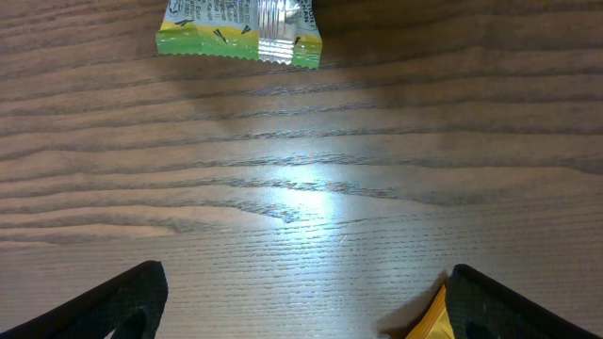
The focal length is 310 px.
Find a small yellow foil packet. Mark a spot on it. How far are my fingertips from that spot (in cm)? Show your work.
Where the fingertips would meet: pixel (300, 278), depth: about 9.5 cm
Small yellow foil packet: pixel (256, 29), depth: about 10.3 cm
Forward = object depth - fingertip depth = 10.3 - 9.5 = 0.8 cm
Right of the fingertips: about -1.5 cm
Down from the fingertips: about -8.1 cm
Distance = sqrt(forward^2 + right^2 + down^2) = sqrt(0.8^2 + (-1.5)^2 + (-8.1)^2) = 8.3 cm
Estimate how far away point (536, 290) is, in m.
0.160
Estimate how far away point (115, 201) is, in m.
0.159
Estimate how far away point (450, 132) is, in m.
0.129
